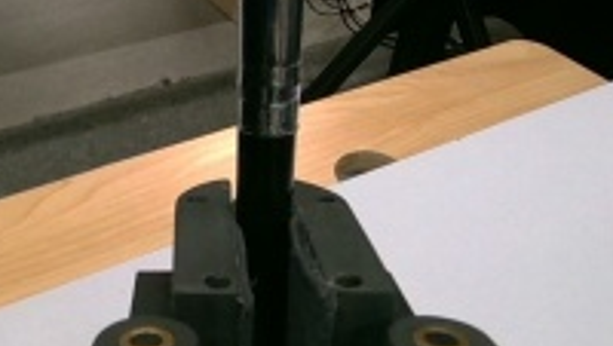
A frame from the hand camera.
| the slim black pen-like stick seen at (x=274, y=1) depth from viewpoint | 0.082 meters |
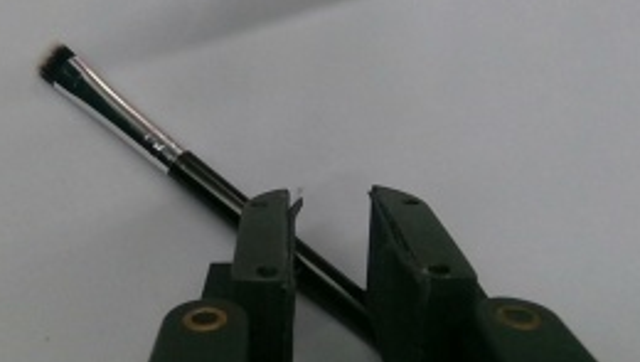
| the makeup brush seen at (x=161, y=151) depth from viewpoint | 0.125 meters |
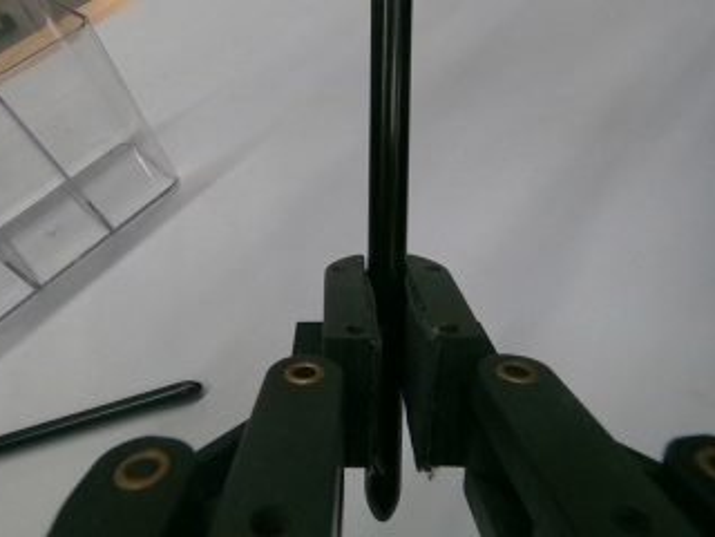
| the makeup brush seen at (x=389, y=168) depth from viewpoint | 0.081 meters |
